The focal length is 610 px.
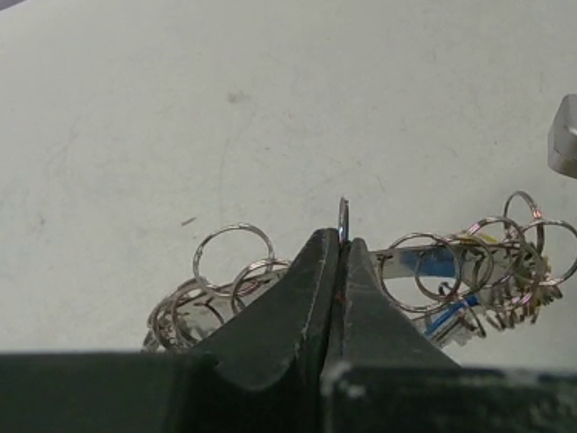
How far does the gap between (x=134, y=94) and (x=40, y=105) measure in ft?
0.292

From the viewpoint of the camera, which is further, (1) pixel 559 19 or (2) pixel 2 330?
(1) pixel 559 19

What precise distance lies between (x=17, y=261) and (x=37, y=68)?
209 millimetres

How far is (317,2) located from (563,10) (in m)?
0.243

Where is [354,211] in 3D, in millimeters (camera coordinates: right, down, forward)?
(53, -4, 480)

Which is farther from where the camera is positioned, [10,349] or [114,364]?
[10,349]

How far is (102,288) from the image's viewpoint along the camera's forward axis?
1.585 feet

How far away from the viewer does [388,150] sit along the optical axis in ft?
1.649

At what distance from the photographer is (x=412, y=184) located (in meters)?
0.483

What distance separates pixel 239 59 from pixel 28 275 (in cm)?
26.1

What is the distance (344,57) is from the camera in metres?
0.559

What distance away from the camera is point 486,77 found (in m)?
0.522

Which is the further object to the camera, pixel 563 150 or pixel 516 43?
pixel 516 43

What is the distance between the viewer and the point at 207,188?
512mm

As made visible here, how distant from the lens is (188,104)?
0.560m

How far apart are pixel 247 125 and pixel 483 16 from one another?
9.89 inches

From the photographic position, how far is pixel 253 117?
1.775 ft

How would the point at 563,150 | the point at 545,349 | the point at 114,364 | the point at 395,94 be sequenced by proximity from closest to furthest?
the point at 114,364 → the point at 563,150 → the point at 545,349 → the point at 395,94

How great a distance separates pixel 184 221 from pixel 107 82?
0.180 m

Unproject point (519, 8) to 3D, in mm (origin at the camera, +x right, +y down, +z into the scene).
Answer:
(224, -202, 556)

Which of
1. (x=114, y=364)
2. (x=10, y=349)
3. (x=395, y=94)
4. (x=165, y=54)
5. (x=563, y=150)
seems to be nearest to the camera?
(x=114, y=364)

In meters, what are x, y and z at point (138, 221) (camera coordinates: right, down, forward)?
(-0.120, 0.003, 0.508)

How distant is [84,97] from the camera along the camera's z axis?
0.583 metres
